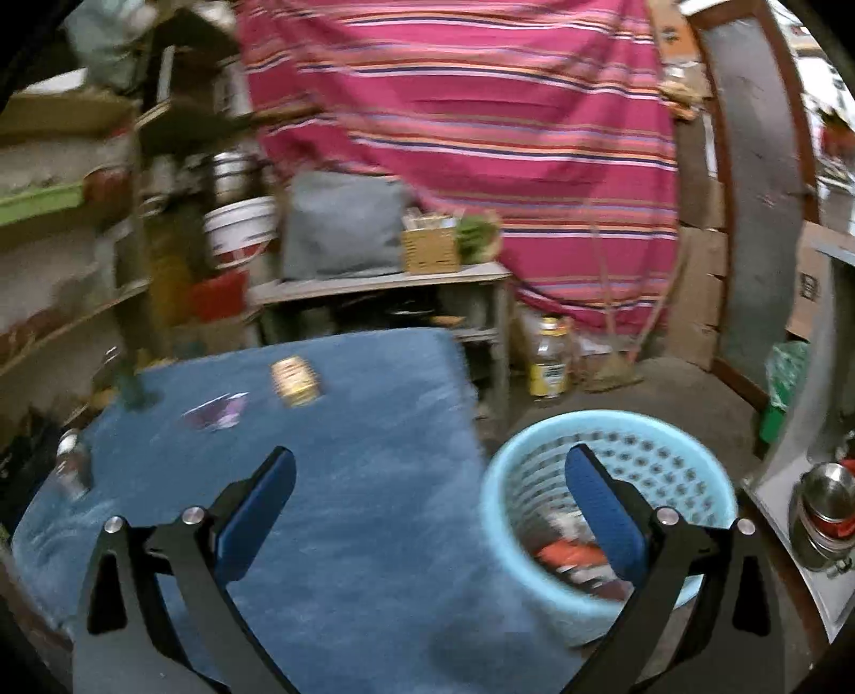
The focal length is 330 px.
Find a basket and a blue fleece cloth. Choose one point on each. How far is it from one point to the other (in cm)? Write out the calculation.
Basket: at (428, 249), depth ~ 88.4 cm
Blue fleece cloth: at (375, 586), depth ~ 18.6 cm
Offset across the image ~ 44.9 cm
Depth offset = 88.4 - 18.6 = 69.8 cm
Total distance = sqrt(offset across the image**2 + depth offset**2) = sqrt(44.9**2 + 69.8**2) = 83.0 cm
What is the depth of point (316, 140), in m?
1.003
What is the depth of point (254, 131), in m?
1.016
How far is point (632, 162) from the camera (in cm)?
106.0
